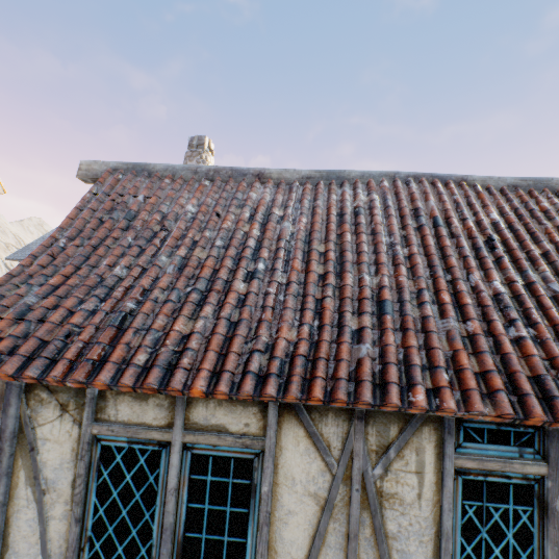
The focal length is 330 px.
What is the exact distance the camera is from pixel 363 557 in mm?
2735

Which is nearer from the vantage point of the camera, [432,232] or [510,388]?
[510,388]

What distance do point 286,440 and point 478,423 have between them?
1.72 m

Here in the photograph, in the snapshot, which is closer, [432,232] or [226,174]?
[432,232]

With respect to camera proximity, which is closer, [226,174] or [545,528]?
[545,528]

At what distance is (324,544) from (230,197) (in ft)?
14.5

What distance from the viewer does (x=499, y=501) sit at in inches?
105

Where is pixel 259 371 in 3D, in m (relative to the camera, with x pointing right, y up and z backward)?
(-0.17, -0.79, -2.83)

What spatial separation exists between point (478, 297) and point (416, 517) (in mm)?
2194

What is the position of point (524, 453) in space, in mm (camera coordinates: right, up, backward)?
(2148, -1526, -2713)

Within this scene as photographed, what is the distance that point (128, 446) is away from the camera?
10.2ft

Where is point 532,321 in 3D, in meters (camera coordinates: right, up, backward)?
(2.47, -0.41, -3.08)

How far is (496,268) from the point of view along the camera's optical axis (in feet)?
12.2

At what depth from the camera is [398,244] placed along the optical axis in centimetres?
407

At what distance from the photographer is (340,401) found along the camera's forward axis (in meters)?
2.57

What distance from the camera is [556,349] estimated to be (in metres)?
2.79

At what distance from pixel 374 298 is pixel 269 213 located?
2.06 m

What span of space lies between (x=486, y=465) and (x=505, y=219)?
10.7 feet

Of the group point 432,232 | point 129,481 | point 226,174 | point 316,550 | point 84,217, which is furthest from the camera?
point 226,174

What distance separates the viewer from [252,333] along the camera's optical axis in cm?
315

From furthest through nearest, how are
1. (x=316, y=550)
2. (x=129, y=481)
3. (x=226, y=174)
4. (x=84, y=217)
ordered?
(x=226, y=174) > (x=84, y=217) > (x=129, y=481) > (x=316, y=550)

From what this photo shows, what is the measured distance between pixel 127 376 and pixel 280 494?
5.57ft

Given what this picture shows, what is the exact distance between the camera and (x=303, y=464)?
291 cm
